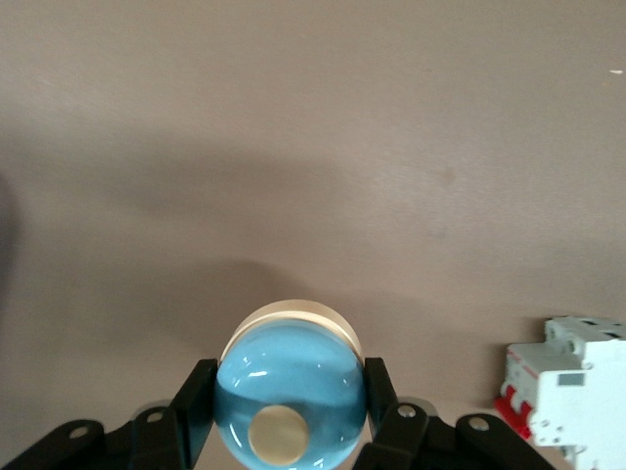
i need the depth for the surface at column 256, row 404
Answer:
126 millimetres.
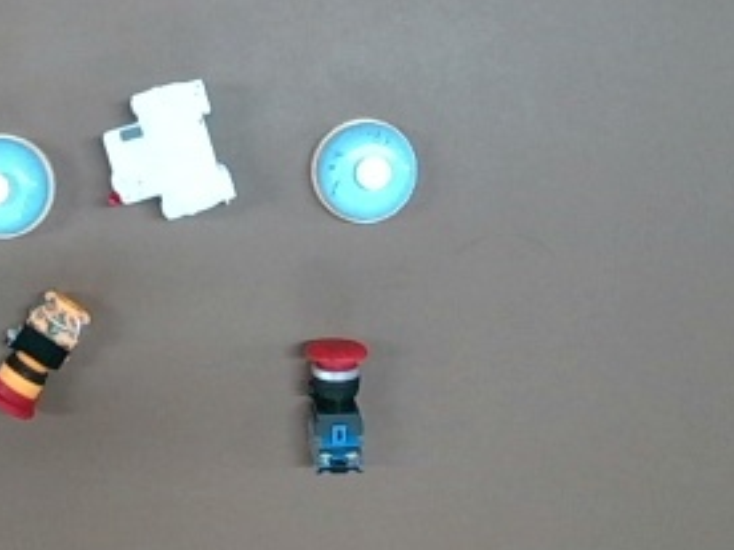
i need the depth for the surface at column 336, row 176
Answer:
627 millimetres.
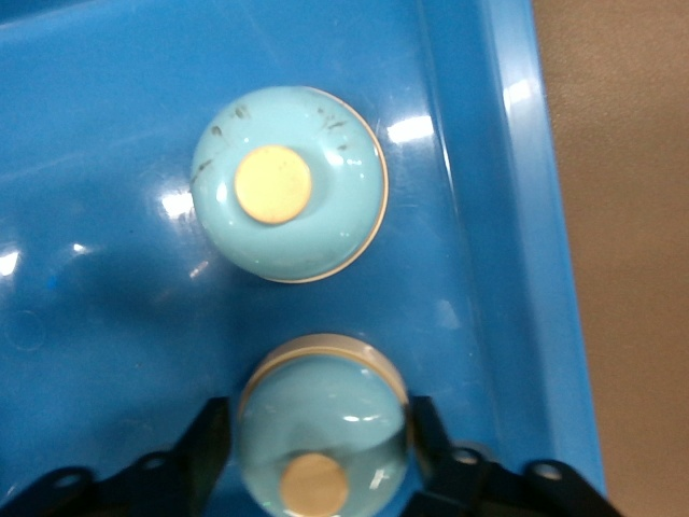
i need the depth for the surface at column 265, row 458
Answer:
127 millimetres.
